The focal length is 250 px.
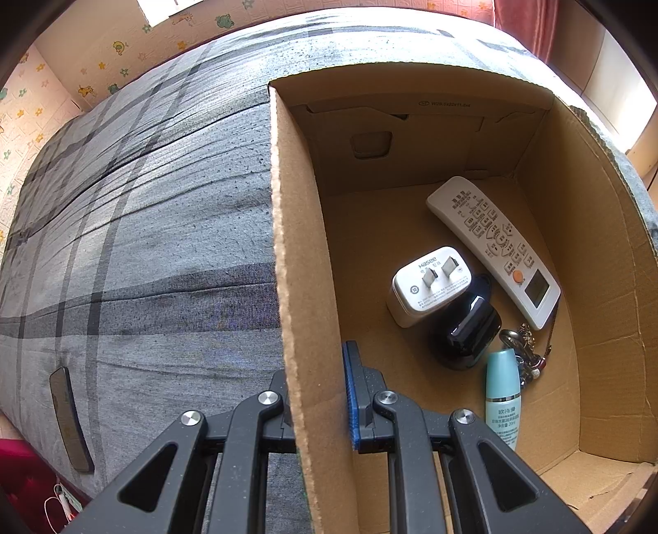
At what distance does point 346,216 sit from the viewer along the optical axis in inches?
7.71

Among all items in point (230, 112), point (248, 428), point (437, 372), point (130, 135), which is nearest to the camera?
point (248, 428)

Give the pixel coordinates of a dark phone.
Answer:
[70, 422]

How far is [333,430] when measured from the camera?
72 millimetres

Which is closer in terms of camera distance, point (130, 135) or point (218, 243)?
point (218, 243)

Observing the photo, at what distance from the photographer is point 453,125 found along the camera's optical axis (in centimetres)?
14.0

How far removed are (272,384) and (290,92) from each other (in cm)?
14.8

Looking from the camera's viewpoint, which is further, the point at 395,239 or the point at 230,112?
the point at 230,112

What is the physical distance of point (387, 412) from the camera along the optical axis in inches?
2.92

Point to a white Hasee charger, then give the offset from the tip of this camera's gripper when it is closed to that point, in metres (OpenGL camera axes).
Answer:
(430, 285), offset (0.055, 0.034, 0.008)

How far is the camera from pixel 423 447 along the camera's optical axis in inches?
2.20

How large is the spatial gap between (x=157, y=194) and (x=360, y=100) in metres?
0.265

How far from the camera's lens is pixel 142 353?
7.33 inches

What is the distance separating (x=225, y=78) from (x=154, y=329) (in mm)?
456

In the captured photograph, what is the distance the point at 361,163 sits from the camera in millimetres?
175

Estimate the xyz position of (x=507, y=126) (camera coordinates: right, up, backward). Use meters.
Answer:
(0.146, 0.125, -0.132)

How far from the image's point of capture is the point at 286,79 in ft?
0.344

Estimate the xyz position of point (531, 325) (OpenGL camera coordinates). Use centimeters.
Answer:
(15.6, -3.2, -14.2)

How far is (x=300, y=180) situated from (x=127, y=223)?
0.937 feet
